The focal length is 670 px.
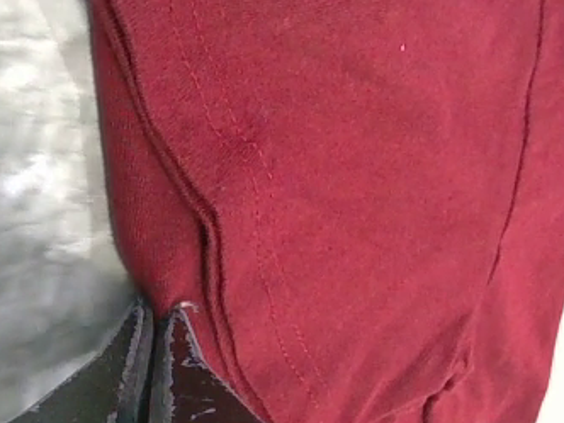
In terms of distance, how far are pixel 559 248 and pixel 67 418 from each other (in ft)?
0.90

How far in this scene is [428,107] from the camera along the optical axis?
0.20 meters

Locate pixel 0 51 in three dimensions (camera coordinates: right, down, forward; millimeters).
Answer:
(-47, -27, 106)

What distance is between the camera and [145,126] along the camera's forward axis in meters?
0.13

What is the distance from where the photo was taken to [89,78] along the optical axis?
0.396 feet

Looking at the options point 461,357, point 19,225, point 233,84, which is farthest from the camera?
point 461,357

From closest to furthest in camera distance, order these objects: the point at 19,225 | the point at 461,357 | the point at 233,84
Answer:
the point at 19,225
the point at 233,84
the point at 461,357

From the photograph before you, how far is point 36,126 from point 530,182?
0.671 feet

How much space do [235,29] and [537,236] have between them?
190 millimetres

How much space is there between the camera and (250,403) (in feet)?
0.58

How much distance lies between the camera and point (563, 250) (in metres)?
0.31

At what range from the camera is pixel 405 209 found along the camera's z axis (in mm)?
208

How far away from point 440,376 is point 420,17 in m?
0.13

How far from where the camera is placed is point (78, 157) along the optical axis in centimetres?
12.4

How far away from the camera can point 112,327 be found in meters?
0.14

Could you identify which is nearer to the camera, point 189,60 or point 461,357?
point 189,60

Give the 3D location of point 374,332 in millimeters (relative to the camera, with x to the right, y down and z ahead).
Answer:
(28, 38, 214)

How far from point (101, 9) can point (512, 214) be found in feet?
0.63

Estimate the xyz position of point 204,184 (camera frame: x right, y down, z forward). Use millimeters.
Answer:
(-17, -6, 143)

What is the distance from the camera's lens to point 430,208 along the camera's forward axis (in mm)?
218

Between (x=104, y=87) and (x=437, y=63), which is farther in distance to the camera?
(x=437, y=63)

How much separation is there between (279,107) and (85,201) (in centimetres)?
5.2

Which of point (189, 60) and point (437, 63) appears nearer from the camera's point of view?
point (189, 60)
